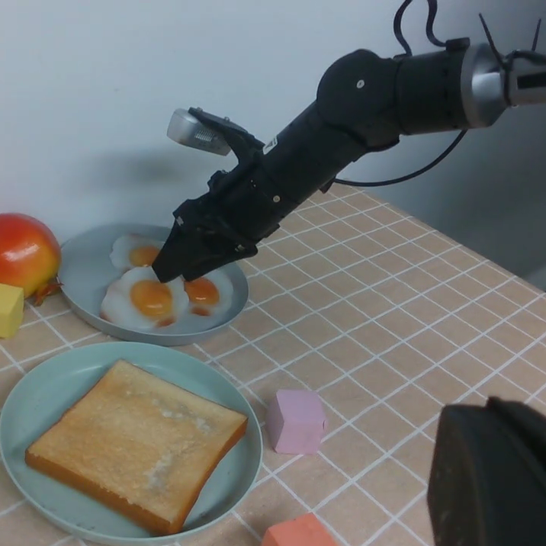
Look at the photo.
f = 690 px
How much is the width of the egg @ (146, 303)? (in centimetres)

7.2

